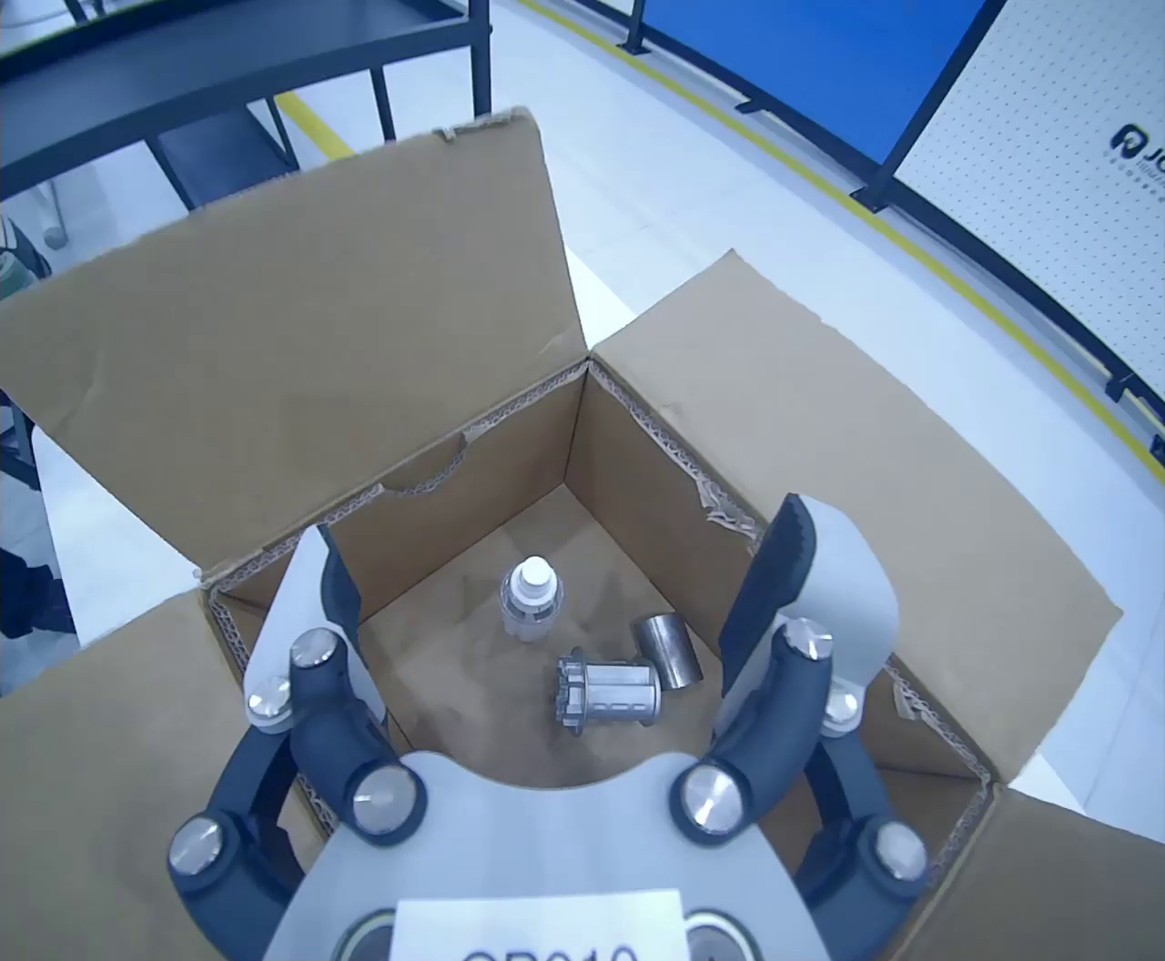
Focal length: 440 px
To fit around the short metal sleeve near (669, 647), the fingers should spread 3.6 centimeters.
Straight-line distance, the short metal sleeve near (669, 647) to the small white capped cylinder near (530, 602): 12.7 centimeters.
In this image, the depth of the short metal sleeve near (669, 647) is roughly 31.4 centimeters.
